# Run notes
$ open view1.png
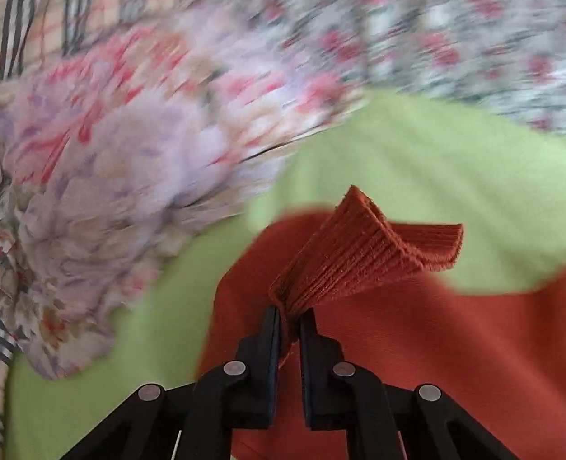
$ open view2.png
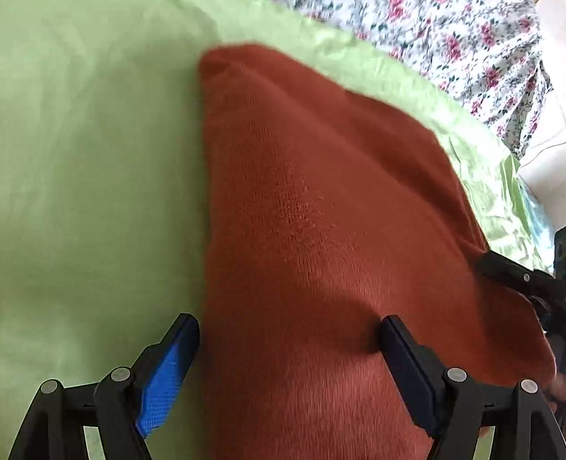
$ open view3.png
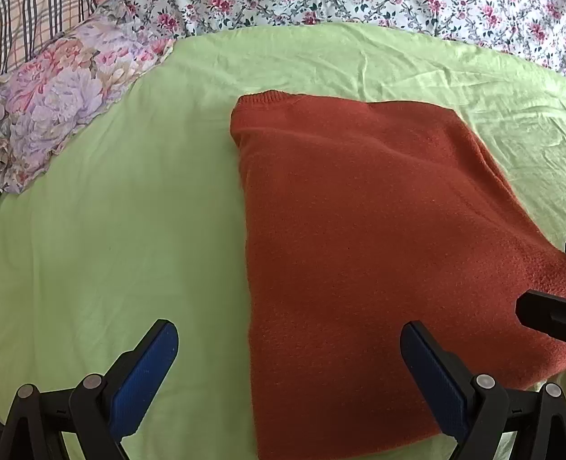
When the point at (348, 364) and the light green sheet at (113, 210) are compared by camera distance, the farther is the light green sheet at (113, 210).
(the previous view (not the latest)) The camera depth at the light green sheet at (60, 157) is 0.119 metres.
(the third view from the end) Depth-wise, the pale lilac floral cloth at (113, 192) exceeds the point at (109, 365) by 0.037 metres.
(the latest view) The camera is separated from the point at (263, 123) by 0.258 metres.
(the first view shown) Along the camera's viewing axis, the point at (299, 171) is 0.281 metres out.
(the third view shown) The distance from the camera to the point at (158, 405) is 0.140 metres.
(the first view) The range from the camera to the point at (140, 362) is 0.160 metres.
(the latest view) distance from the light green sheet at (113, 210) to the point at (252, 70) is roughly 0.304 metres
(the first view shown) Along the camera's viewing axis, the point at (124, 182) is 0.199 metres out.
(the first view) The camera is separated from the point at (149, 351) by 0.167 metres.
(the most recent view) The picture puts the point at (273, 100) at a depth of 0.279 metres.
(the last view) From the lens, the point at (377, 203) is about 0.175 metres away.
